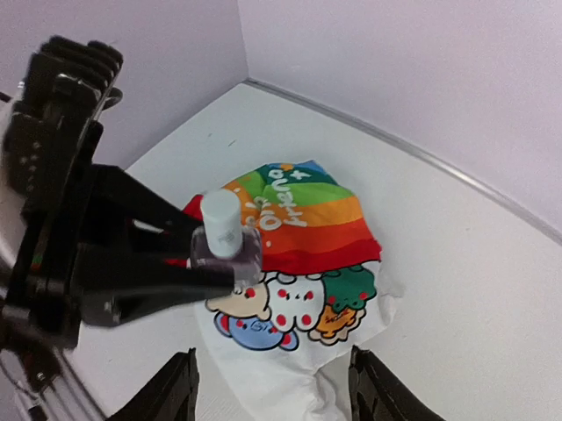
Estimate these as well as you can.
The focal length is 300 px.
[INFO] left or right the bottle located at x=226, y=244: left
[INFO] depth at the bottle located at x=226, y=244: 13 centimeters
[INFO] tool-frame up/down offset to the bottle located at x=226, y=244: up by 2 centimeters
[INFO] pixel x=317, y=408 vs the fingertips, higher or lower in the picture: lower
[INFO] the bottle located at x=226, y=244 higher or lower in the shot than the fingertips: higher
